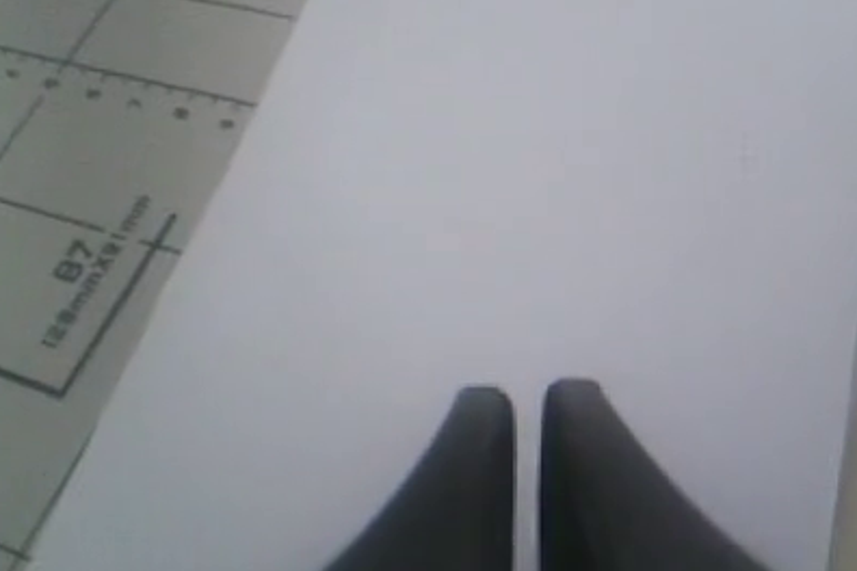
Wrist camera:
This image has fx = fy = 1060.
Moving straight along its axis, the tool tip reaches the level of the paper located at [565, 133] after 6 cm.
